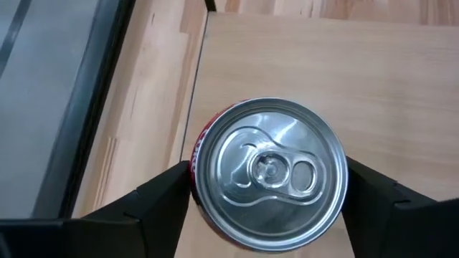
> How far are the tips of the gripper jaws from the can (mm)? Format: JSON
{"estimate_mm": 22}
